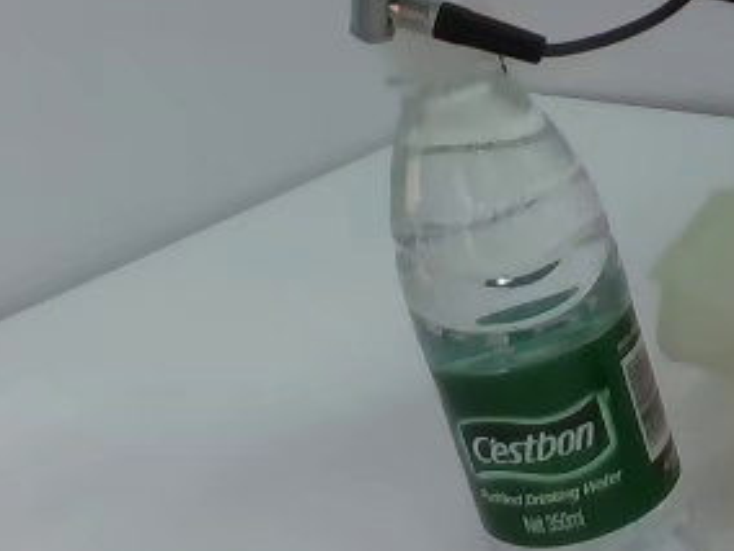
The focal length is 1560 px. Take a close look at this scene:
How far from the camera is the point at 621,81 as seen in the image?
940 millimetres

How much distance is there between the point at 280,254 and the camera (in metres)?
0.87

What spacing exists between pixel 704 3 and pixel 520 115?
0.45 m

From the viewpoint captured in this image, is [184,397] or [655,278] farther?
[184,397]

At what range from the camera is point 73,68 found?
92.0 cm

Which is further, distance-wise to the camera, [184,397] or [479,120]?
[184,397]

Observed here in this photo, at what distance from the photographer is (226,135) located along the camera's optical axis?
97.0 centimetres

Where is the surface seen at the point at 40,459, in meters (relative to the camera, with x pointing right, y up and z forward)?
(-0.141, -0.079, 0.700)

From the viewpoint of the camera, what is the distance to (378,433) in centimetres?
60.9

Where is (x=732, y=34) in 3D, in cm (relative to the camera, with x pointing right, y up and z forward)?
(19.6, 12.8, 82.3)

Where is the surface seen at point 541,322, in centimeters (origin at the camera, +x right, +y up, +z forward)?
(4.6, -1.2, 41.2)

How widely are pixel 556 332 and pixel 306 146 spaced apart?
598mm

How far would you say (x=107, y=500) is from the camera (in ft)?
2.08

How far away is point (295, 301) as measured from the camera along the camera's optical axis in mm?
790

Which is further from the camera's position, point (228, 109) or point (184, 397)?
point (228, 109)

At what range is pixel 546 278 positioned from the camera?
41.1 cm

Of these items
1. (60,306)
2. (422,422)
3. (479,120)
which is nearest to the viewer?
(479,120)

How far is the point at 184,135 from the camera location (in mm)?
958

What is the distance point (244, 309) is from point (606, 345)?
40.6 centimetres

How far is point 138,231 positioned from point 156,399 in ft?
0.83

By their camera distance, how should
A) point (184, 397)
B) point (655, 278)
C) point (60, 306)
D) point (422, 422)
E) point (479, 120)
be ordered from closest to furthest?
point (479, 120) < point (655, 278) < point (422, 422) < point (184, 397) < point (60, 306)

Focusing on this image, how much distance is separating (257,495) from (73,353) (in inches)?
10.06

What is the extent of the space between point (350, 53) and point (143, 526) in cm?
46.4
